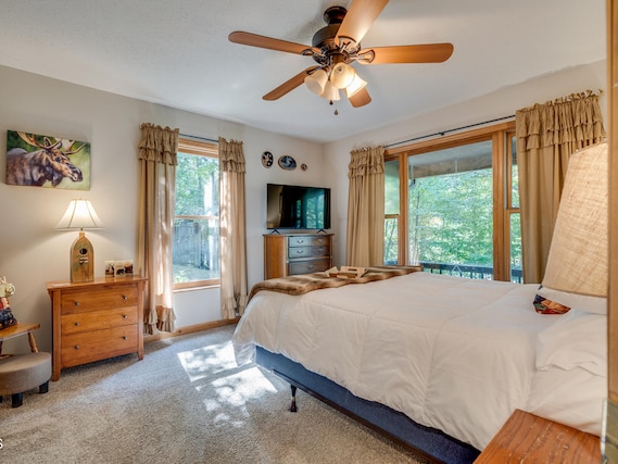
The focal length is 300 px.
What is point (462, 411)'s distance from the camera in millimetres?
1187

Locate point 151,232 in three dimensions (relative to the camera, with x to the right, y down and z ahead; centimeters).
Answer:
(-168, 0, 315)

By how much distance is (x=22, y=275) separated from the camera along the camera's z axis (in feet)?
8.25

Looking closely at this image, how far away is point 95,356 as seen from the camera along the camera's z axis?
249 centimetres

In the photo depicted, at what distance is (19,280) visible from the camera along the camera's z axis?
98.4 inches

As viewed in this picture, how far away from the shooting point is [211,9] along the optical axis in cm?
188

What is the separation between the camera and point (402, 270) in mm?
2904

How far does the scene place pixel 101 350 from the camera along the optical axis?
8.30 feet

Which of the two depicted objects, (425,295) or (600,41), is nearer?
(425,295)

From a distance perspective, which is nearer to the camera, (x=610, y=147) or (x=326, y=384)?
(x=610, y=147)

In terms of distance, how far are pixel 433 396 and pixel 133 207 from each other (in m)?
3.15

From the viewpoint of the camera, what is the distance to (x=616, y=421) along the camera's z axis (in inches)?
12.5

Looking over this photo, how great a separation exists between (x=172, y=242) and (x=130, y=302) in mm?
848

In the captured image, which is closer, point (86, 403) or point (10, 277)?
point (86, 403)

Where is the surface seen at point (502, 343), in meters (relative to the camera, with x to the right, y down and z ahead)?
(0.74, 0.43, 1.20)

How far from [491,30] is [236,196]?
115 inches

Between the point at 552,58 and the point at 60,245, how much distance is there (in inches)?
180

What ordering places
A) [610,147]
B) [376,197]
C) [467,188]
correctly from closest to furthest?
1. [610,147]
2. [467,188]
3. [376,197]

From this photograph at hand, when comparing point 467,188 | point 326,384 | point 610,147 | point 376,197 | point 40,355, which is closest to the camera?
point 610,147

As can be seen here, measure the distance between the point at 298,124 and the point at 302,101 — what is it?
2.41 ft

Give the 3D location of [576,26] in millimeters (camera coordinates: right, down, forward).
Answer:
(1839, -1419, 2197)

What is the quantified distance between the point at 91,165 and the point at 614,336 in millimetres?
3612

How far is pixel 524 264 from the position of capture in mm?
2952
